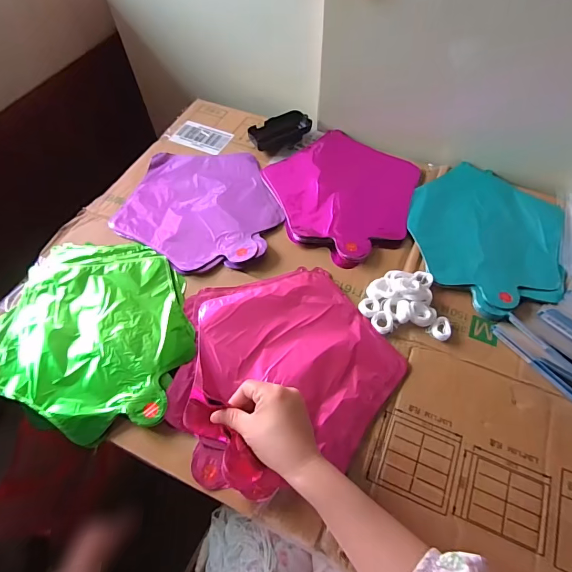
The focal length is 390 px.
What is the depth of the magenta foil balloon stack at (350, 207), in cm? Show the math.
Opposite edges: (288, 236), (419, 168)
Actual size ~ 22.5 cm
Apparent size = sqrt((419 - 288)**2 + (236 - 168)**2) = 148 px
Distance = focal length * actual size / apparent size = 390 * 22.5 / 148 = 59.3 cm
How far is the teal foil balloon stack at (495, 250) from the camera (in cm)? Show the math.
Opposite edges: (407, 228), (563, 228)
Actual size ~ 22.1 cm
Apparent size = 563 - 407 = 156 px
Distance = focal length * actual size / apparent size = 390 * 22.1 / 156 = 55.2 cm
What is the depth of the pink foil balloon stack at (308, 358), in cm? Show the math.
Opposite edges: (169, 385), (400, 383)
Actual size ~ 26.3 cm
Apparent size = sqrt((400 - 169)**2 + (385 - 383)**2) = 231 px
Distance = focal length * actual size / apparent size = 390 * 26.3 / 231 = 44.4 cm
